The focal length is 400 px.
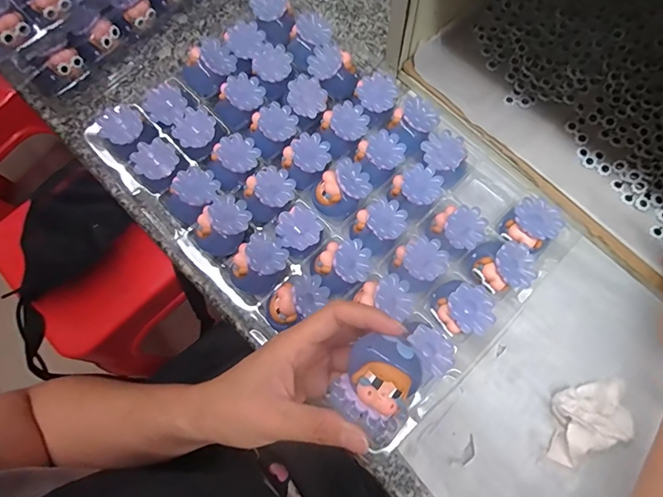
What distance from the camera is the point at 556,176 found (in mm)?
370

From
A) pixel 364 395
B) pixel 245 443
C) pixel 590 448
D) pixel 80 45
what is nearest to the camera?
pixel 364 395

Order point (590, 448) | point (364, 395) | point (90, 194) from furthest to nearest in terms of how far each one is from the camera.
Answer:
point (90, 194)
point (590, 448)
point (364, 395)

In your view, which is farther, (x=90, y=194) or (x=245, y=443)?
(x=90, y=194)

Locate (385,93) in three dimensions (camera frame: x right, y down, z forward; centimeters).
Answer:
(5.1, -14.7, 37.2)

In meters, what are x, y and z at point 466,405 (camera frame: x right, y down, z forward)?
(0.110, 0.127, 0.335)

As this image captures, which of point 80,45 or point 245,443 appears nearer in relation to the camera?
point 245,443

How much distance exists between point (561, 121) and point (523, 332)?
8.18 inches

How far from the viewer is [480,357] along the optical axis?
34.4 centimetres

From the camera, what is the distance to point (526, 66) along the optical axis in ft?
1.308

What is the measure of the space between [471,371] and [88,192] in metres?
0.612

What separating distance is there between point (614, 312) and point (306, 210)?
0.276m

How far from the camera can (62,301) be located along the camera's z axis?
66.4 cm

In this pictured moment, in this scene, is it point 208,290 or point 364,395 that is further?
point 208,290

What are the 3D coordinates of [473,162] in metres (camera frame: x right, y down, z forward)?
(0.131, -0.080, 0.366)

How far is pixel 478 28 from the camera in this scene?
0.414 meters

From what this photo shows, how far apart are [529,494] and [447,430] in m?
0.075

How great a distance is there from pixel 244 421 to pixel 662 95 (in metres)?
0.478

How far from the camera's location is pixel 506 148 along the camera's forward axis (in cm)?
37.9

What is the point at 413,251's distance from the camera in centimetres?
32.9

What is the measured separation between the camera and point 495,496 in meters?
0.317

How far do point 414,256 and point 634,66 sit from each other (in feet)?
1.024

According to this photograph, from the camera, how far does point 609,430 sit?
0.315m
